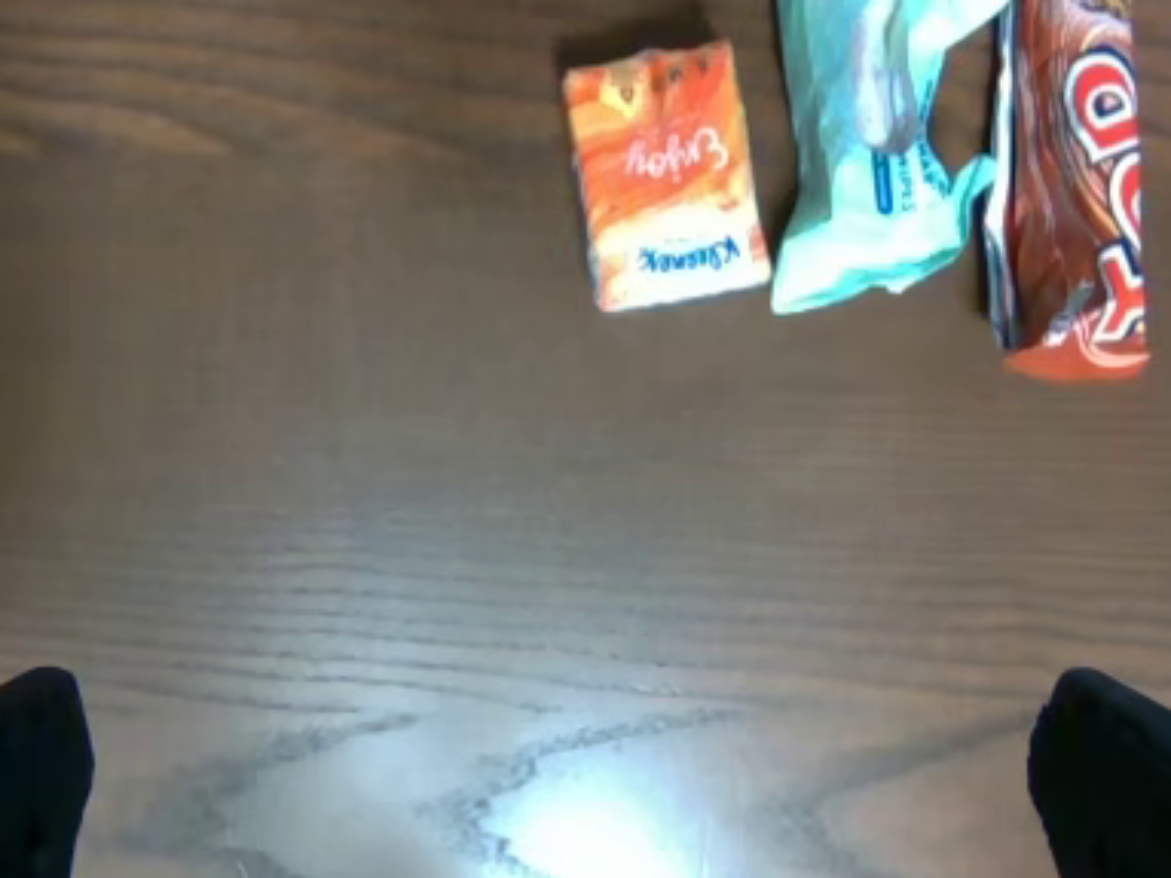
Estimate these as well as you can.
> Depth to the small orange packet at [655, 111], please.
around 0.294 meters
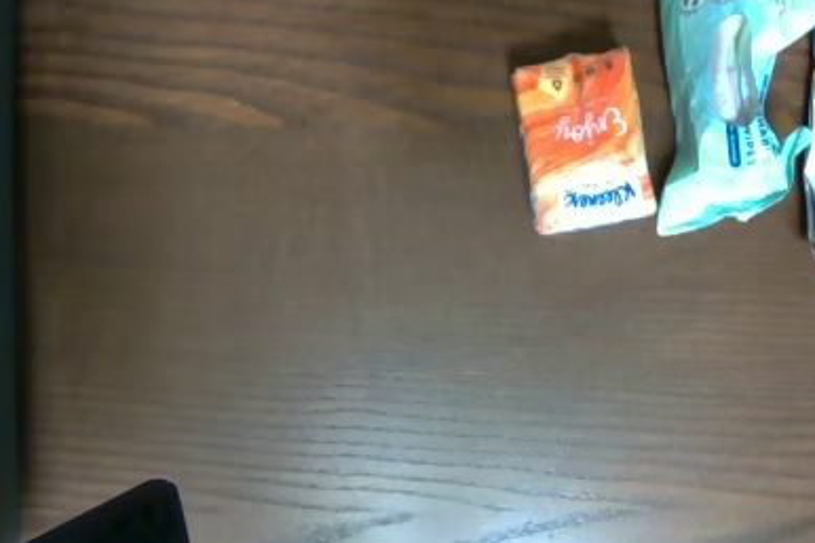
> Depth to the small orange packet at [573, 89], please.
around 0.295 meters
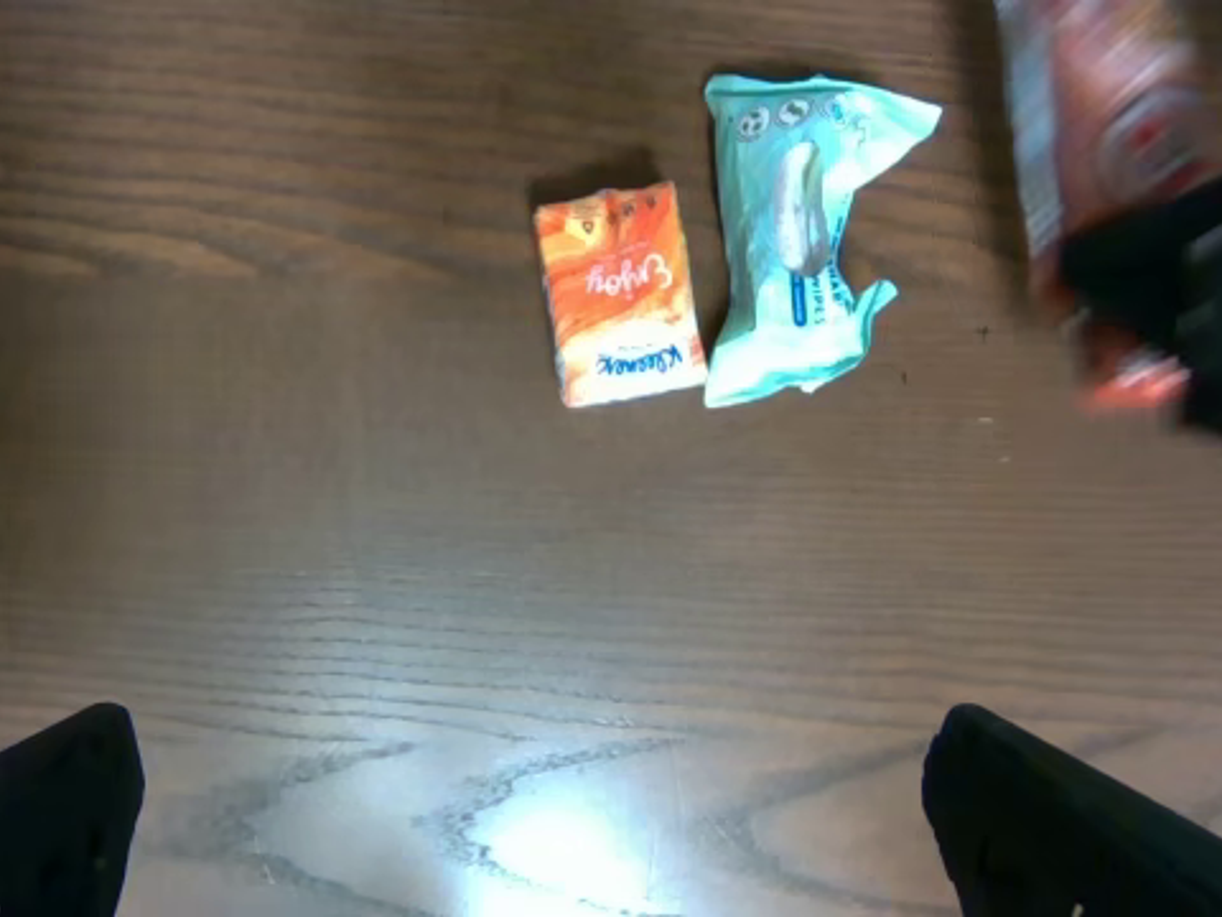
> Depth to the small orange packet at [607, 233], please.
around 0.295 meters
